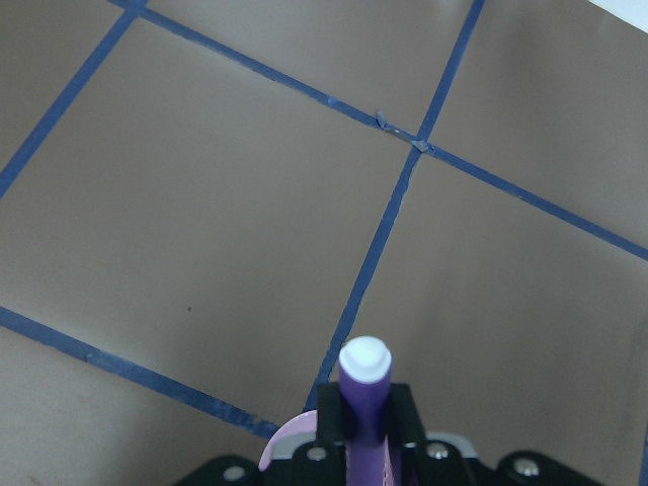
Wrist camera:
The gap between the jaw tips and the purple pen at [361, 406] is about 1.1 cm.
